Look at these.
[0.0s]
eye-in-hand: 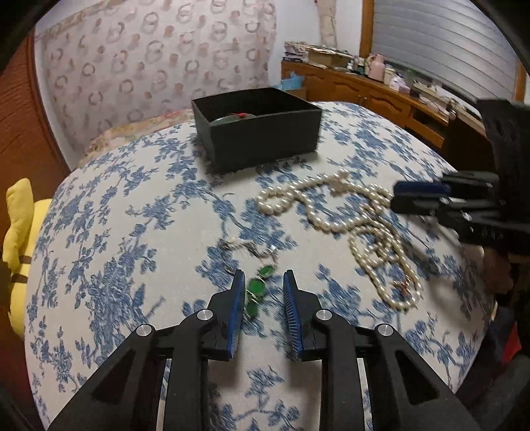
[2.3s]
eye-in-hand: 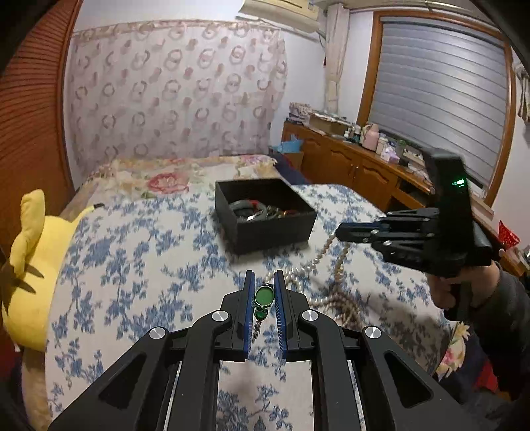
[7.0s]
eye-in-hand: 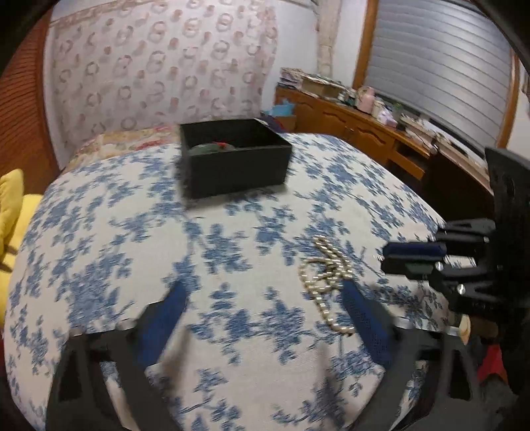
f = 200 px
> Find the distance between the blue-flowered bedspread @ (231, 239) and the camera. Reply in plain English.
The blue-flowered bedspread @ (231, 239) lies at roughly 19.3cm from the camera.
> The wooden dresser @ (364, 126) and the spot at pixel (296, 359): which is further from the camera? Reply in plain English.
In this photo, of the wooden dresser @ (364, 126) and the spot at pixel (296, 359), the more distant one is the wooden dresser @ (364, 126).
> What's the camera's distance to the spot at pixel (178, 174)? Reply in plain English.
The spot at pixel (178, 174) appears at a camera distance of 26.4cm.
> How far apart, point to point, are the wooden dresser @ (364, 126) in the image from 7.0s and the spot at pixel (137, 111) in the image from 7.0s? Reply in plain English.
The wooden dresser @ (364, 126) in the image from 7.0s and the spot at pixel (137, 111) in the image from 7.0s sit about 199.2cm from each other.
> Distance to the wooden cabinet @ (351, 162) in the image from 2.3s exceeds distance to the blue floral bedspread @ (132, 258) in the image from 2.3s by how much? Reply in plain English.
The additional distance from the camera to the wooden cabinet @ (351, 162) in the image from 2.3s, beyond the blue floral bedspread @ (132, 258) in the image from 2.3s, is 127.1cm.
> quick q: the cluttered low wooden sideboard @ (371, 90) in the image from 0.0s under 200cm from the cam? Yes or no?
yes
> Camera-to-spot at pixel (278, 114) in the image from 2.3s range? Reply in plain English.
The camera sees the spot at pixel (278, 114) in the image from 2.3s at a depth of 212.8cm.
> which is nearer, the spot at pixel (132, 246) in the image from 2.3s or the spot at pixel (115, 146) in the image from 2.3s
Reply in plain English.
When the spot at pixel (132, 246) in the image from 2.3s and the spot at pixel (115, 146) in the image from 2.3s are compared by distance to the camera, the closer is the spot at pixel (132, 246) in the image from 2.3s.
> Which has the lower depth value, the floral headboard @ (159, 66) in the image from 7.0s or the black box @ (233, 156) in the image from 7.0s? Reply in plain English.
Of the floral headboard @ (159, 66) in the image from 7.0s and the black box @ (233, 156) in the image from 7.0s, the shallower in depth is the black box.
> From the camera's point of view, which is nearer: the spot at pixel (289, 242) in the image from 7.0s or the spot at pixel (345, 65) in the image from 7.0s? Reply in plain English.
Measured from the camera, the closer of the spot at pixel (289, 242) in the image from 7.0s and the spot at pixel (345, 65) in the image from 7.0s is the spot at pixel (289, 242) in the image from 7.0s.
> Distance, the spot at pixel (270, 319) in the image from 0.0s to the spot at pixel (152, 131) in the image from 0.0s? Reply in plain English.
The real-world distance between the spot at pixel (270, 319) in the image from 0.0s and the spot at pixel (152, 131) in the image from 0.0s is approximately 121.5cm.
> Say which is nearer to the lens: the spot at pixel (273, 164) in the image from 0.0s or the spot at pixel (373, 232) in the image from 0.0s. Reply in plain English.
Of the spot at pixel (273, 164) in the image from 0.0s and the spot at pixel (373, 232) in the image from 0.0s, the one in front from the camera's view is the spot at pixel (373, 232) in the image from 0.0s.
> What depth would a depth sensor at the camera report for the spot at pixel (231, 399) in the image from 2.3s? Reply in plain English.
In camera coordinates, the spot at pixel (231, 399) in the image from 2.3s has a depth of 13.1cm.
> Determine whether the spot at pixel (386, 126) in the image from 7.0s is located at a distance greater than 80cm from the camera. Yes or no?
yes
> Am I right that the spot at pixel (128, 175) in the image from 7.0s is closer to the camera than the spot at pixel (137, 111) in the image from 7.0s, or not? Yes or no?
yes
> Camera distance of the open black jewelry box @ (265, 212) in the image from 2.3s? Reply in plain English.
The depth of the open black jewelry box @ (265, 212) in the image from 2.3s is 33.4cm.
